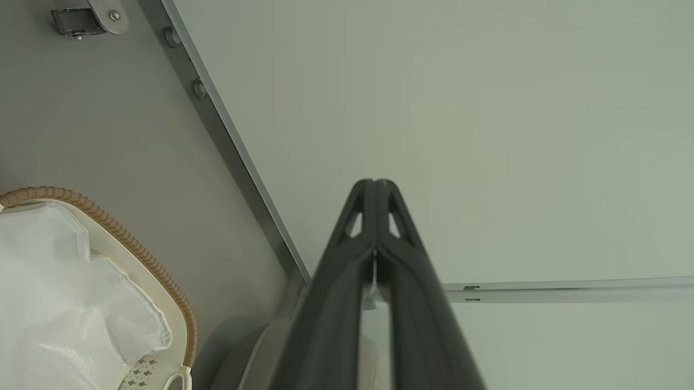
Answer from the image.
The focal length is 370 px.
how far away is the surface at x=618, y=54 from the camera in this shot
46.7cm

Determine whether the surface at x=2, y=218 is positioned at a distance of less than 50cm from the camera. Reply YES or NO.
YES

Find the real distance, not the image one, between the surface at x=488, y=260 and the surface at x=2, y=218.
77.4cm

